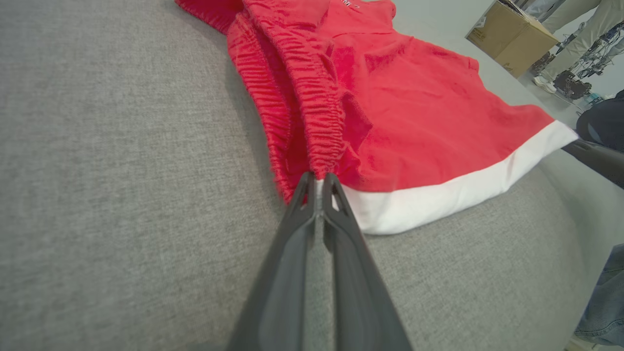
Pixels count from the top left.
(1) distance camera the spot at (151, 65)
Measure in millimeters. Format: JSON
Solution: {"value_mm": 121}
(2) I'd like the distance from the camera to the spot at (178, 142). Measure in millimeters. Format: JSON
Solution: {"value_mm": 104}
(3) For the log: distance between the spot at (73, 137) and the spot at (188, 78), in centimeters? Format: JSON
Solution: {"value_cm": 5.8}
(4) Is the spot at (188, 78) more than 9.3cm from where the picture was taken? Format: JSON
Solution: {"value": true}
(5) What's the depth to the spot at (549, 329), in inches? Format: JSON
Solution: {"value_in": 5.2}
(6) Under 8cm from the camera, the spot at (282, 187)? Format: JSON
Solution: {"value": false}
